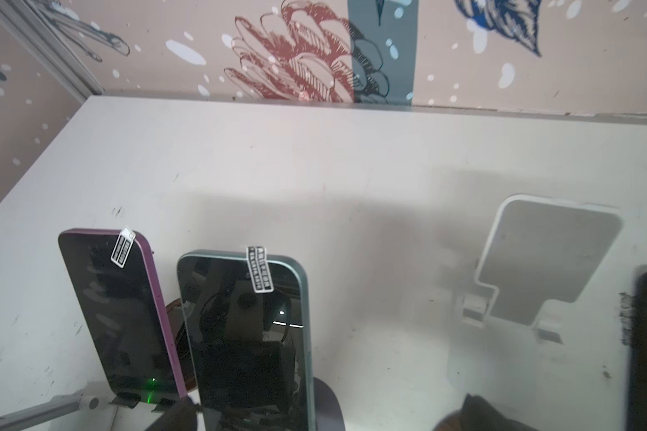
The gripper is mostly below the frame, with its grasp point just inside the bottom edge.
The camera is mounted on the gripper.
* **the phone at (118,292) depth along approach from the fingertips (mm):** 110
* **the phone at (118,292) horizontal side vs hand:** left
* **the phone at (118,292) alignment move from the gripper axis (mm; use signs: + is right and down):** -158, 32
